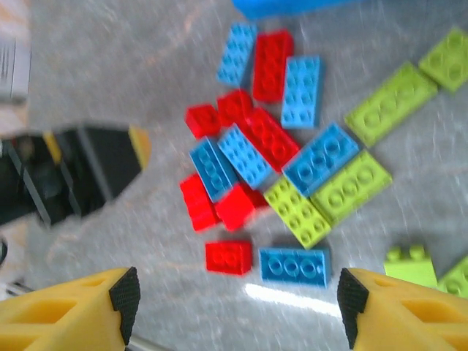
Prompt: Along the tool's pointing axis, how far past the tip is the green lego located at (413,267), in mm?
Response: Estimated 86 millimetres.

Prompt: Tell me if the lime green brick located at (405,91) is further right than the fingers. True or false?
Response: True.

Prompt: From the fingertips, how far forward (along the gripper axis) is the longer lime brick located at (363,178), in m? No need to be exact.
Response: 0.15 metres.

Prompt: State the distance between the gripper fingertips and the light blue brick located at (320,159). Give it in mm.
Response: About 182 millimetres.

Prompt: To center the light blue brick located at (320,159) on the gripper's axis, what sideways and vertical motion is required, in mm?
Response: Aligning the claw with the light blue brick located at (320,159) in the end effector's frame takes 74 millimetres to the right and 27 millimetres down.

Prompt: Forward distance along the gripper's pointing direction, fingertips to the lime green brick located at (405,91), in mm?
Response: 165 millimetres from the fingertips.

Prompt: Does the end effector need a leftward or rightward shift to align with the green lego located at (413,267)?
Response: Easy: right.

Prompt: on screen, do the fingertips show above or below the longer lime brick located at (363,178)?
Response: The fingertips appear below the longer lime brick located at (363,178) in the picture.

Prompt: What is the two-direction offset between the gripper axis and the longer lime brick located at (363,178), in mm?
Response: The gripper should go 107 millimetres to the right and 39 millimetres down.

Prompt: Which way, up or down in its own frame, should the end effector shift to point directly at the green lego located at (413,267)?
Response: To aim directly at the green lego located at (413,267), the end effector must shift, in its own frame, down.

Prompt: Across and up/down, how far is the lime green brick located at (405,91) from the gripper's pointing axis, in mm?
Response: The in-plane displacement from the gripper axis to the lime green brick located at (405,91) amounts to 135 millimetres to the right and 32 millimetres up.

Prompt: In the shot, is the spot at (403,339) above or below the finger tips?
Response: The spot at (403,339) appears below the finger tips in the shot.

